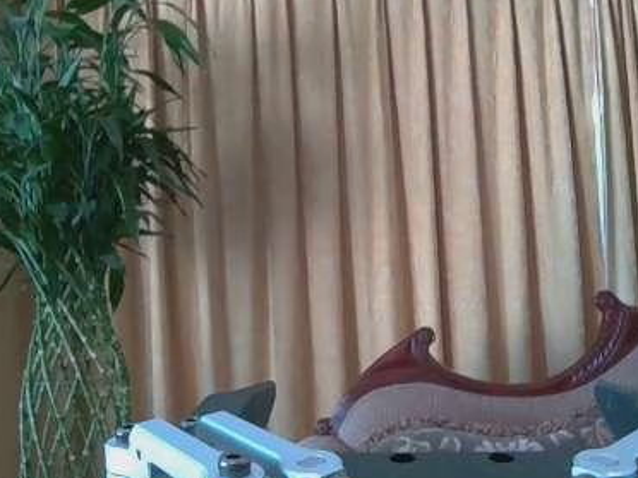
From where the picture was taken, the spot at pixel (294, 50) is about 8.8 feet away.
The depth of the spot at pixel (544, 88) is 8.3 feet.
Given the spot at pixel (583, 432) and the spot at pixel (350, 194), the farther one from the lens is the spot at pixel (350, 194).
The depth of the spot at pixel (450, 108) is 8.5 feet.
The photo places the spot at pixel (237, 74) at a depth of 8.9 feet.
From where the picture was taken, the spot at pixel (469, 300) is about 8.3 feet away.
